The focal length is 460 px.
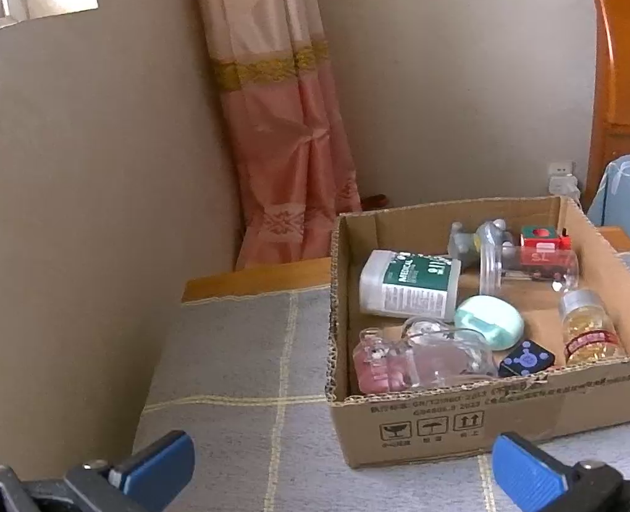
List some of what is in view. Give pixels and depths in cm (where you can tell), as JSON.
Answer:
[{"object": "red toy", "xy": [544, 239], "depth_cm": 40.1}, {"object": "mint green case", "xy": [490, 323], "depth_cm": 35.0}, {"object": "beige wall", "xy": [10, 221], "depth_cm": 32.6}, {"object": "curtain", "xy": [281, 116], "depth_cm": 87.6}, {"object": "pink clear container", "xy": [386, 366]}, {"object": "shallow cardboard box", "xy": [504, 425]}]

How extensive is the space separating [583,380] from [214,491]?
10.77 inches

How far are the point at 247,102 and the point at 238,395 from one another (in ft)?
2.10

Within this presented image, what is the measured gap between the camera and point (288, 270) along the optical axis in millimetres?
532

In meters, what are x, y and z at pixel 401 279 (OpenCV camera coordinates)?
(0.073, 0.019, 0.382)

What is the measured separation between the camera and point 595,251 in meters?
0.38

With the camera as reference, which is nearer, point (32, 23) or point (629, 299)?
point (629, 299)

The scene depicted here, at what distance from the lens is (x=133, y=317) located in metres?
0.51

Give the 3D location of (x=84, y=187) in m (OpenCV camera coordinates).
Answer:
(-0.245, -0.080, 0.444)

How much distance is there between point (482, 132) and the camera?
1.20m

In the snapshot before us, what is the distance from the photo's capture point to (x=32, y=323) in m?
0.34

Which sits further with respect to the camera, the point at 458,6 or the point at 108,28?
the point at 458,6

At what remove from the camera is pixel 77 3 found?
45.3cm

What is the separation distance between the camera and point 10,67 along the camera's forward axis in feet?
1.06

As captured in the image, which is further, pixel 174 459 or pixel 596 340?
pixel 596 340

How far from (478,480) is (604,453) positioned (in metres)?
0.10

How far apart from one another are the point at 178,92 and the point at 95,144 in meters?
0.29

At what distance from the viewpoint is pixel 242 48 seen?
0.79 metres
